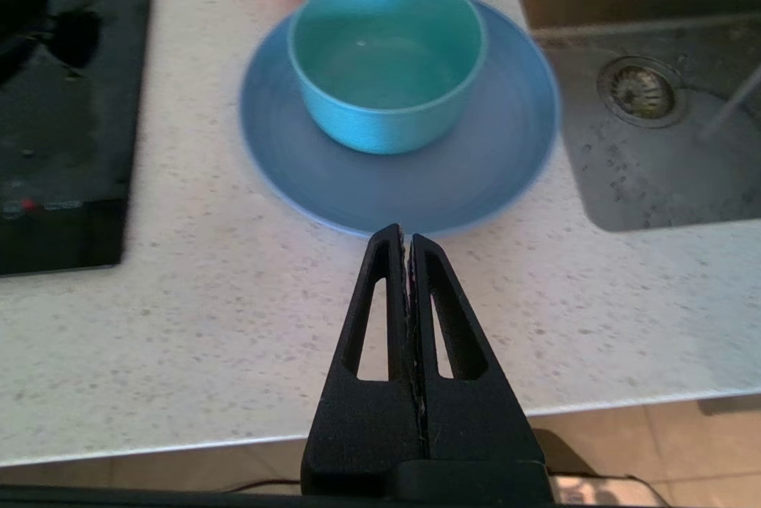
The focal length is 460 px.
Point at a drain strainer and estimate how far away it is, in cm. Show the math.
Pixel: (641, 86)
Edge pixels: (599, 92), (684, 92)
Span in the image = 684 − 599 = 85 px
Actual span ≈ 6.3 cm
Distance = focal length × actual span / span in the image = 460 × 6.3 / 85 = 34.1 cm
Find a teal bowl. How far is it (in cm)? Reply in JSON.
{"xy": [385, 54], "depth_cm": 32.4}
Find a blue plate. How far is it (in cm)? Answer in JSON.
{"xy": [435, 189], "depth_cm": 29.2}
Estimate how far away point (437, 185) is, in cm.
29.3
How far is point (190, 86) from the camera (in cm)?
33.2
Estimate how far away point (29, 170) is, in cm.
30.2
